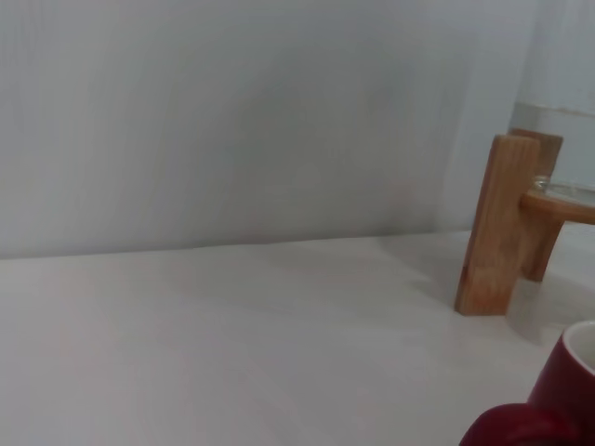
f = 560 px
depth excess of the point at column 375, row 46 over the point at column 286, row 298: 0.123 metres
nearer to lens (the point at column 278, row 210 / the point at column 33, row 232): The point at column 33, row 232
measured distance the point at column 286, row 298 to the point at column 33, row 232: 0.210 metres
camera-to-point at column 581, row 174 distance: 0.413 metres
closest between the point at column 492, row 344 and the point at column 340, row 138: The point at column 492, row 344
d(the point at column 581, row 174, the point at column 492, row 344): 0.139 metres
